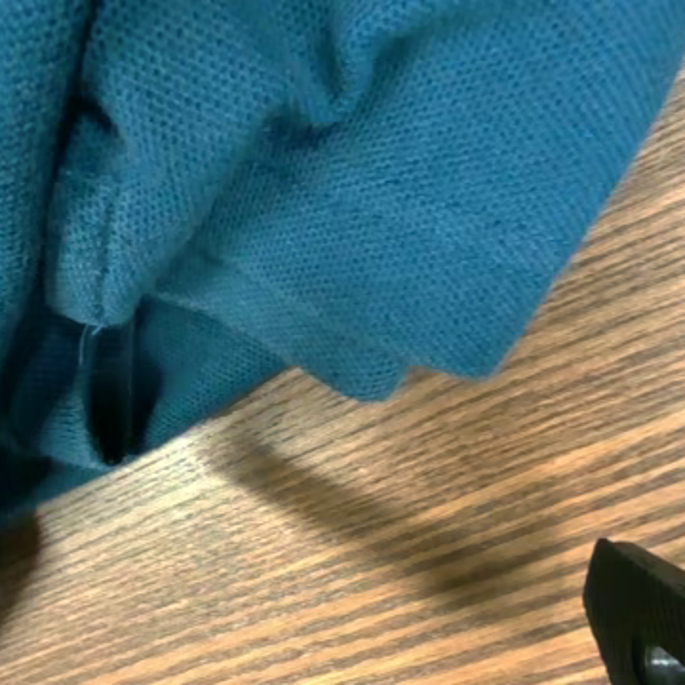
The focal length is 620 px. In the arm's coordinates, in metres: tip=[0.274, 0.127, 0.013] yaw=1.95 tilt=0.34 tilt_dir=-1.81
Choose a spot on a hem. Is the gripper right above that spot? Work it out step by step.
Hem: pixel (330, 332)
Spot straight below the gripper: (342, 491)
Error right in the image ~ 0.003 m
Error up in the image ~ 0.037 m
Image right, in the arm's axes = (cos(yaw), sin(yaw)) = (cos(1.95), sin(1.95)) = (-0.370, 0.929)
Image up, in the arm's axes = (-sin(yaw), cos(yaw)) = (-0.929, -0.370)
Move = error right * image right + error up * image up = 0.003 * (-0.370, 0.929) + 0.037 * (-0.929, -0.370) = (-0.035, -0.011) m
New position = tip + move = (0.274, 0.127) + (-0.035, -0.011) = (0.239, 0.116) m
Distance to move = sqrt((-0.035)**2 + (-0.011)**2) = 0.037 m
Lined up (within 0.02 m)? 0.037 >= 0.02, so no
